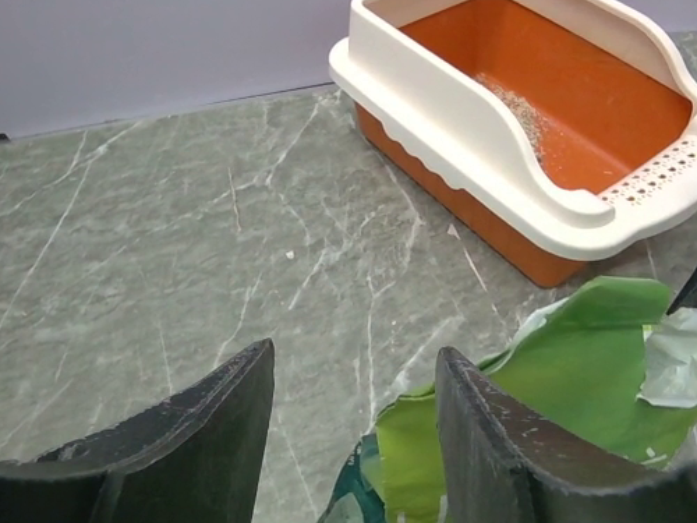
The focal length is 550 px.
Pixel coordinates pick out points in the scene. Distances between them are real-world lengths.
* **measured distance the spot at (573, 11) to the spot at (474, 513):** 65.0 cm
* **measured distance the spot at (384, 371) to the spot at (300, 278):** 13.4 cm
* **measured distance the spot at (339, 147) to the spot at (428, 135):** 19.0 cm
